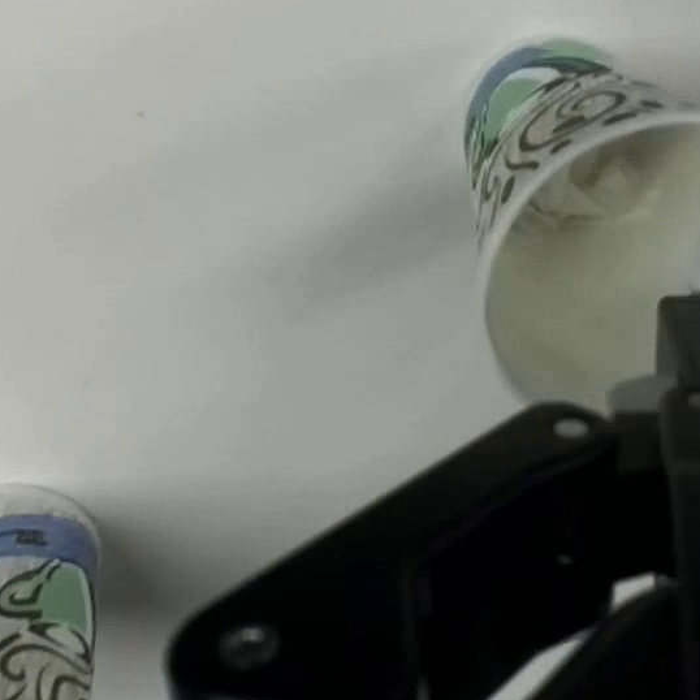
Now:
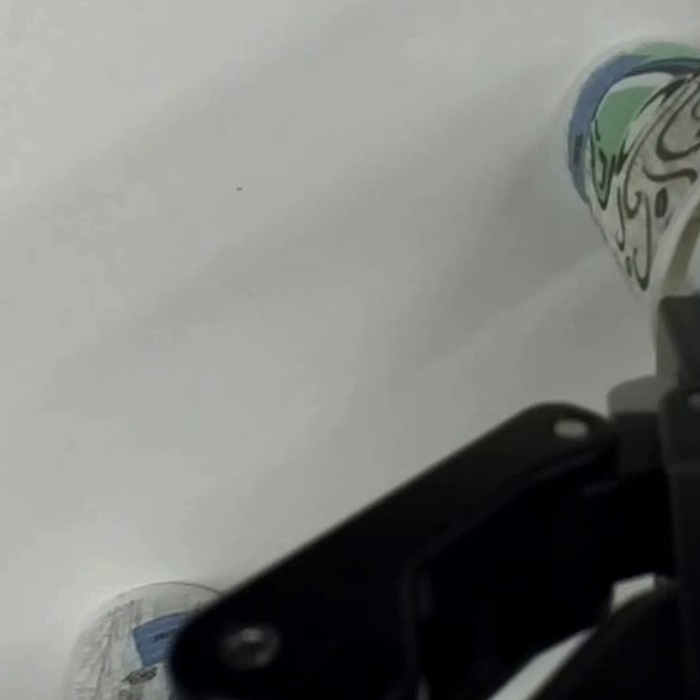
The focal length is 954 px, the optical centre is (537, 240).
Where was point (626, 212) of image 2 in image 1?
[484, 194]
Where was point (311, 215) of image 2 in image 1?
[207, 151]
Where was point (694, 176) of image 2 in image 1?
[536, 168]
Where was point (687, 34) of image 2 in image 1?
[599, 37]
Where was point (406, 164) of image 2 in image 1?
[307, 117]
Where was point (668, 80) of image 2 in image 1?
[554, 76]
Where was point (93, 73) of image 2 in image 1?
out of view
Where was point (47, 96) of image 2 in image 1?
out of view
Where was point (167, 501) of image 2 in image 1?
[33, 405]
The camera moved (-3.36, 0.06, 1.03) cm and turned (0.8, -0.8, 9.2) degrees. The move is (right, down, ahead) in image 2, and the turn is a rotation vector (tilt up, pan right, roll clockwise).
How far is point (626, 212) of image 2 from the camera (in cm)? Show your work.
Match in image 1: (484, 194)
Lens distortion: small
Corrected for the turn = (484, 194) rotated by (-0.8, 0.8, -9.2) degrees = (492, 215)
Disparity in x = 492 - 626 = -134 px
Pixels from centre = 492 - 537 = -45 px
Depth = (focal length * move right - pixels from centre * move ahead) / disparity = (954 * (-3.36) - (-45) * 1.03) / (-134) = (-3205.44 - (-46.35)) / (-134) = -3159.09 / (-134) = 23.6 cm
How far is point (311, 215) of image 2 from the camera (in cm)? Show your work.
Match in image 1: (207, 151)
Lens distortion: small
Corrected for the turn = (207, 151) rotated by (-0.8, 0.8, -9.2) degrees = (213, 217)
Disparity in x = 213 - 311 = -98 px
Pixels from centre = 213 - 537 = -324 px
Depth = (focal length * move right - pixels from centre * move ahead) / disparity = (954 * (-3.36) - (-324) * 1.03) / (-98) = (-3205.44 - (-333.72)) / (-98) = -2871.72 / (-98) = 29.3 cm
